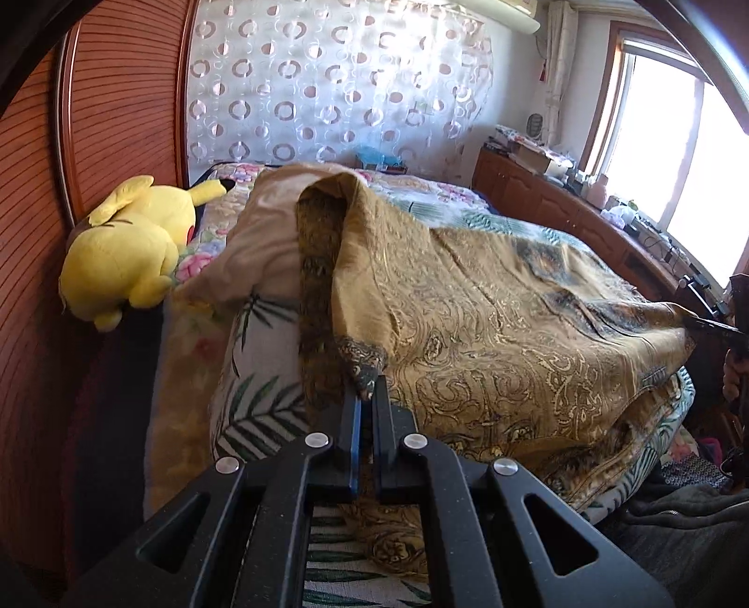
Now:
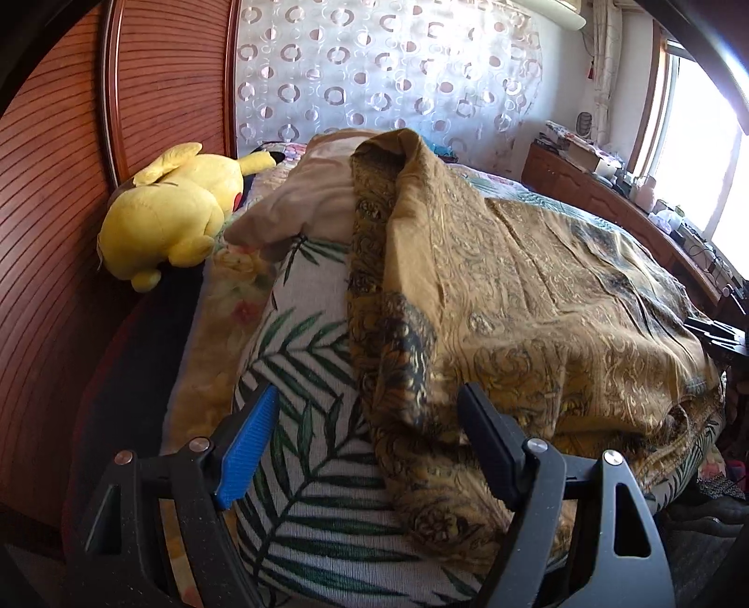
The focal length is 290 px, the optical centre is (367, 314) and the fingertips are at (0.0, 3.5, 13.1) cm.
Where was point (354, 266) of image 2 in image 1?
[302, 329]
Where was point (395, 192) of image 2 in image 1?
[338, 242]
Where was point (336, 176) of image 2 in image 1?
[282, 230]
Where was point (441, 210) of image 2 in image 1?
[383, 250]
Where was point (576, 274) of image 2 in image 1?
[521, 297]
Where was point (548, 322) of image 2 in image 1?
[489, 354]
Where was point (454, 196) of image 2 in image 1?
[397, 233]
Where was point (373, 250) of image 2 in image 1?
[318, 309]
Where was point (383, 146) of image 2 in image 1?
[325, 190]
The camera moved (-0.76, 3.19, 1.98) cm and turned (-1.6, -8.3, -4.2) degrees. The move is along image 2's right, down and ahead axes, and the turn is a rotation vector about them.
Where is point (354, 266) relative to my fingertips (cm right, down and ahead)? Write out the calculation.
Same point in image 1: (302, 329)
Lens distortion: small
Corrected for the turn = (302, 329) rotated by (1.6, 8.3, 4.2) degrees = (344, 317)
Shift in y = 317 − 266 = 51 px
Pixels from centre = 317 − 314 = 3 px
Depth = (focal length × move down − pixels from centre × move ahead) / shift = (290 × 3.19 − 3 × 1.98) / 51 = (925.1 − 5.94) / 51 = 919.16 / 51 = 18.0 cm
Right of the camera = (x − centre x) × depth / focal length = (354 − 367) × 18.0 / 290 = -0.8 cm
Down from the camera = (y − centre y) × depth / focal length = (266 − 314) × 18.0 / 290 = -3.0 cm
From the fingertips = (right, down, depth) − fingertips = (-0.8, -3.0, 18.0) − (0.0, 3.5, 13.1) = (-0.8, -6.5, 4.9) cm
If I closed now, would that point be between the fingertips? no
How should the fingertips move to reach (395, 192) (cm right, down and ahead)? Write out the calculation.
Same point in image 1: (338, 242)
Lens distortion: too large to triangulate
Depth by eye ≈ 22.0 cm
Right of the camera ≈ 2.3 cm
Down from the camera ≈ -9.9 cm
From the fingertips = (right, down, depth) − fingertips = (2.3, -9.9, 22.0) − (0.0, 3.5, 13.1) = (2.3, -13.4, 8.9) cm
If I closed now, would that point be between the fingertips? no
